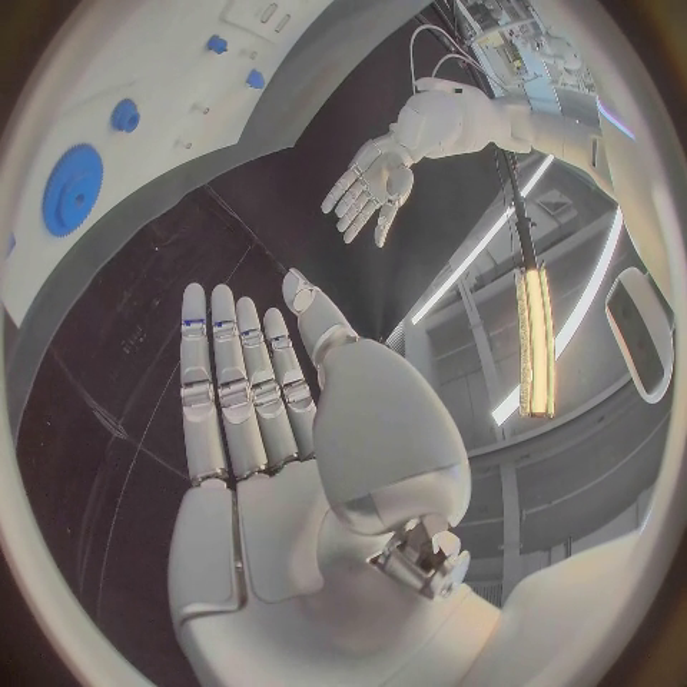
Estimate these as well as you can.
Prompt: Say the depth of the surface at (494, 325). Reply in plain English.
Response: The surface at (494, 325) sits about 205.8 cm away.

Prompt: Which is at less depth: the surface at (198, 276) or the surface at (475, 460)? Reply in plain English.
Response: The surface at (198, 276) is closer.

Prompt: Tell me if the surface at (488, 329) is beyond 100 cm from the camera.
Response: Yes.

